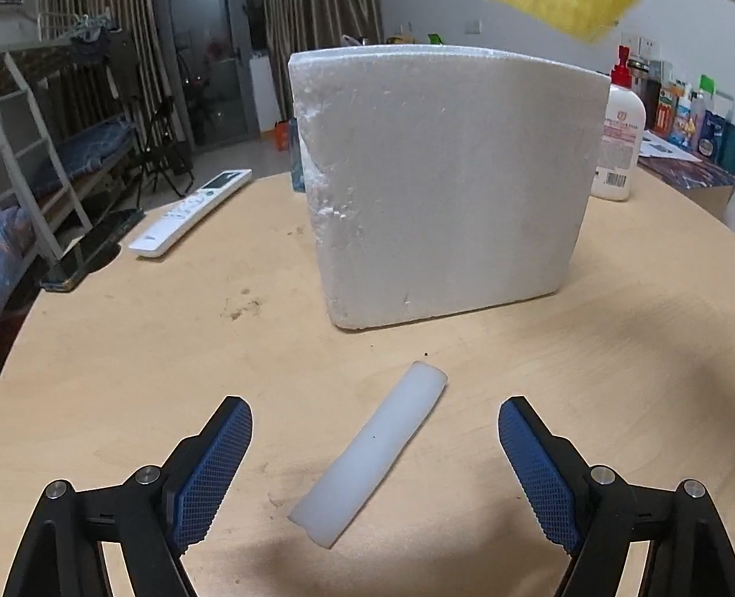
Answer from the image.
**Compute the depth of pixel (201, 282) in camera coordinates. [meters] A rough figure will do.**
0.28m

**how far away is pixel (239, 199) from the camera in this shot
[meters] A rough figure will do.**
0.40m

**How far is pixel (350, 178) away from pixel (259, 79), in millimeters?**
3576mm

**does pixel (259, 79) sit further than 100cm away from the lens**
yep

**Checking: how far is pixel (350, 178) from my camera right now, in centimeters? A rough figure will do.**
16cm

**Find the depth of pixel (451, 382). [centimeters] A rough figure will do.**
19cm

